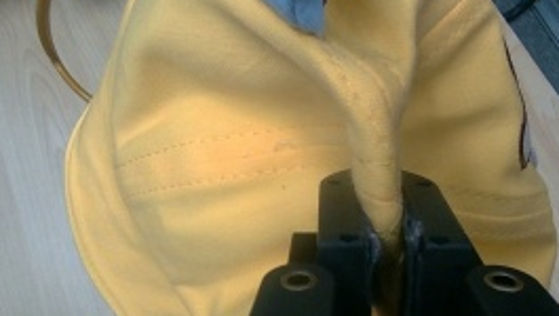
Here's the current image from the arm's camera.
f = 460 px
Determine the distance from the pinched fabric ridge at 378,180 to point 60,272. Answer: 38.3 centimetres
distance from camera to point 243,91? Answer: Roughly 12.6 centimetres.
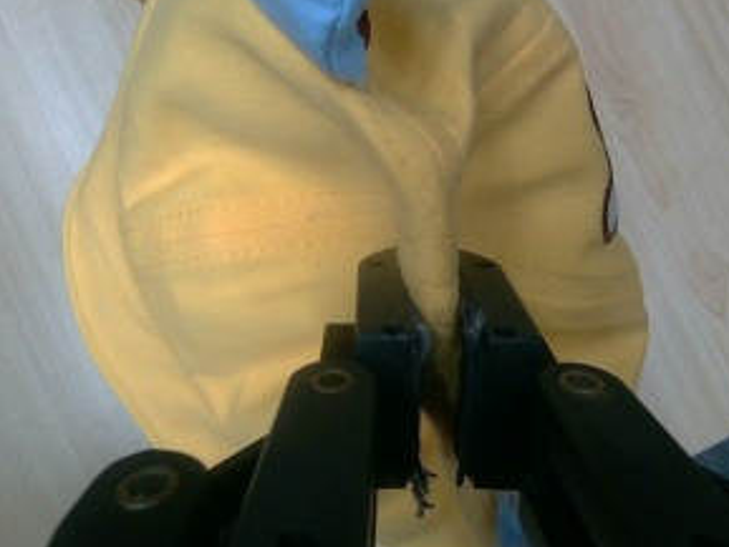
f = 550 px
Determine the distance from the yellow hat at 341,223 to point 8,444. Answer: 23.8 centimetres
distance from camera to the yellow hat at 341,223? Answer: Roughly 12.9 centimetres.
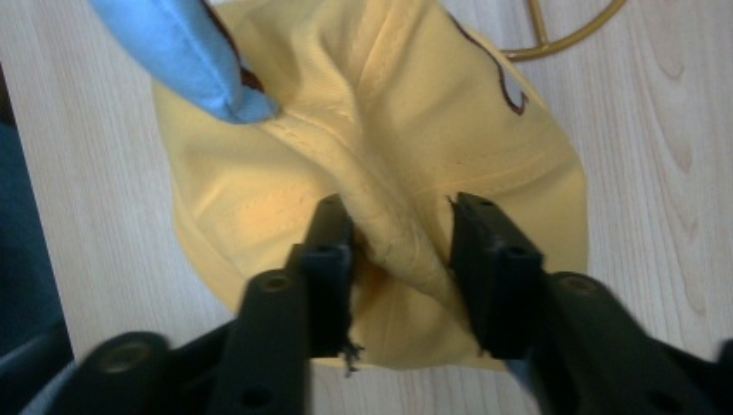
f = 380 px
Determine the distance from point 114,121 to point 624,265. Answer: 28.9 centimetres
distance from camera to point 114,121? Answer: Roughly 19.4 centimetres.
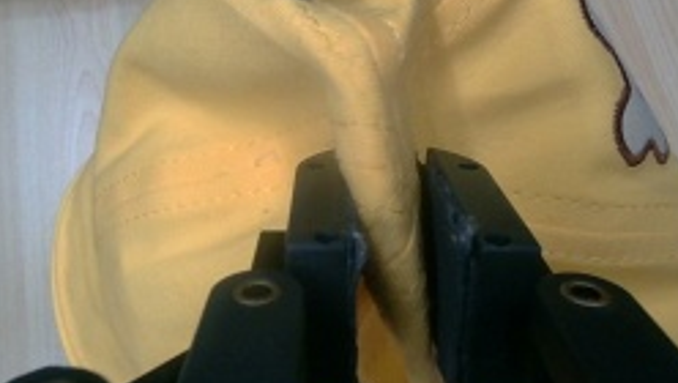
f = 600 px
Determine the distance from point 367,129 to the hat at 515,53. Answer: 6.7 centimetres
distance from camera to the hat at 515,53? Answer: Roughly 14.1 centimetres.
